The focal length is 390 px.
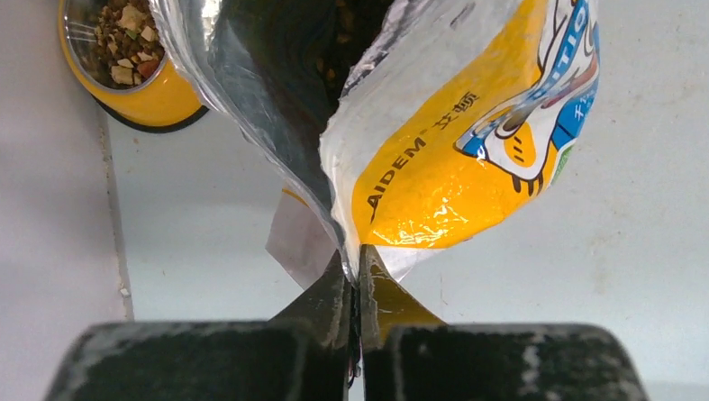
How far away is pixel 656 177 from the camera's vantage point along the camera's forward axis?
0.325 metres

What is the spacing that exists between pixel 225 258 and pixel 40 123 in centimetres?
24.5

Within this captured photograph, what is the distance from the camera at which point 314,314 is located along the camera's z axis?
8.1cm

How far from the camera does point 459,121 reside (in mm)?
135

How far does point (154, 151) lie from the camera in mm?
464

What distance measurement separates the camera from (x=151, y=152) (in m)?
0.465

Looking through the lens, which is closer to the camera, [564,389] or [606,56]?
[564,389]

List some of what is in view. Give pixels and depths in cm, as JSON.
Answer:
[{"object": "bag", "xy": [430, 178], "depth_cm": 14.4}]

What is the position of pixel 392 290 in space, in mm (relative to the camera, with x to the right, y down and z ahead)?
(9, 22, 95)

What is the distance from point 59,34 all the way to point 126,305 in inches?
13.19

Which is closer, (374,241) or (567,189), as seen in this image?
(374,241)

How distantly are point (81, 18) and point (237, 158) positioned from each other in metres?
0.219

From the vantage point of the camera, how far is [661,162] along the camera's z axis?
0.322 metres

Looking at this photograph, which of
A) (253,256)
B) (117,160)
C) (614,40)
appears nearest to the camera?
(614,40)

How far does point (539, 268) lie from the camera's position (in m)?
0.361

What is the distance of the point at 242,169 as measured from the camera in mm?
433

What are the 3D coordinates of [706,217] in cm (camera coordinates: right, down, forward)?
(29.9, 1.5, 31.8)

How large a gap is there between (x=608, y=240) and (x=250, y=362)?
1.282 feet
